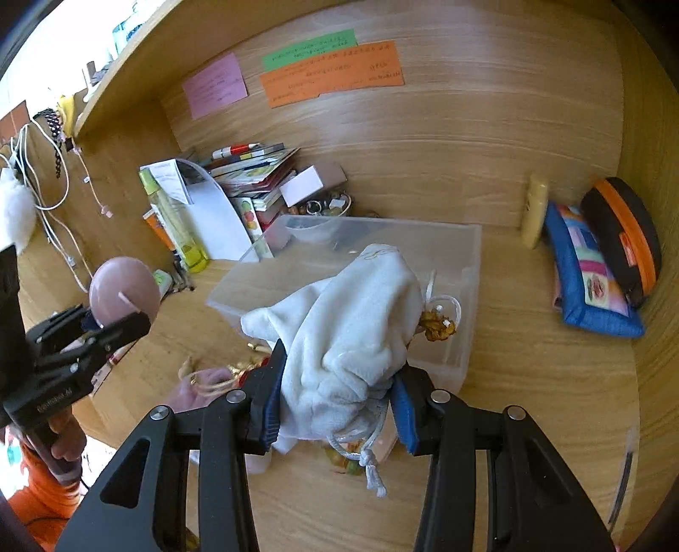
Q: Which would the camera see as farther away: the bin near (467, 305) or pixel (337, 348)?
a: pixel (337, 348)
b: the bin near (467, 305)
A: b
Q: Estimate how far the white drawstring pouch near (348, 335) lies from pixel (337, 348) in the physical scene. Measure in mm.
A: 6 millimetres
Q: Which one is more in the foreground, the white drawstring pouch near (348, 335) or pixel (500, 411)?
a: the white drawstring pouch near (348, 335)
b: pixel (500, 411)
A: a
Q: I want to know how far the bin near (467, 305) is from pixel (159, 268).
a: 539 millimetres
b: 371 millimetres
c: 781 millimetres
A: a
